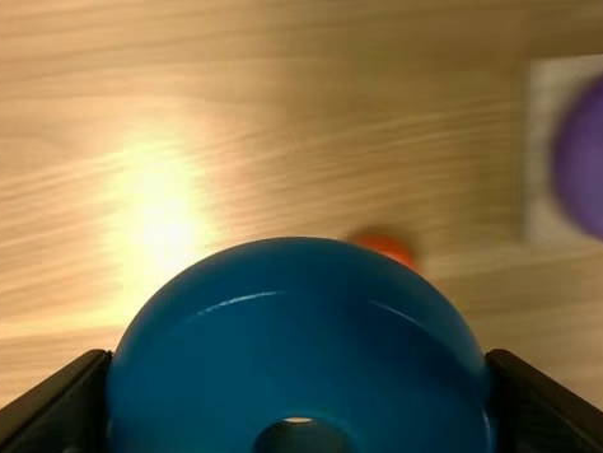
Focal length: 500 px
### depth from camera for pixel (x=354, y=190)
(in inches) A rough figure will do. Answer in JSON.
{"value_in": 9}

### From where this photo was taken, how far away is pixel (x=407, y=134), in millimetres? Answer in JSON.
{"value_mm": 229}

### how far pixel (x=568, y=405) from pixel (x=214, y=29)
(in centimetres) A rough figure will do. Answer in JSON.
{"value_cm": 19}

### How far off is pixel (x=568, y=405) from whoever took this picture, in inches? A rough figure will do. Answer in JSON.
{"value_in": 3}

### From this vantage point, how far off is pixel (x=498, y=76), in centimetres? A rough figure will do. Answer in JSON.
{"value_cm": 22}

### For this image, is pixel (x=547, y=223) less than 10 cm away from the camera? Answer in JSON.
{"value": false}

